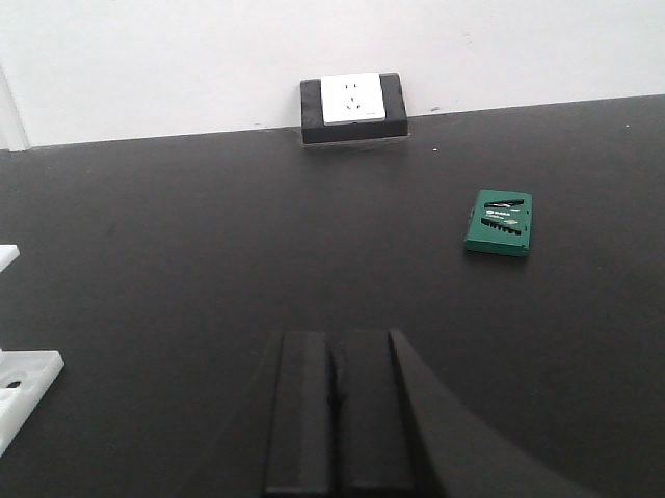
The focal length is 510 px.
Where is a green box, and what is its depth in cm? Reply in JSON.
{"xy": [499, 221], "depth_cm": 46.3}
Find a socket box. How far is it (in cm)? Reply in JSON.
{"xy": [353, 104], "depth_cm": 71.6}
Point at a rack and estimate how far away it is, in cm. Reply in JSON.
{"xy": [27, 379], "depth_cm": 32.6}
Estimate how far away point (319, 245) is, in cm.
47.6
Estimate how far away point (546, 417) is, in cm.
29.1
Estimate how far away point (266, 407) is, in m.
0.087
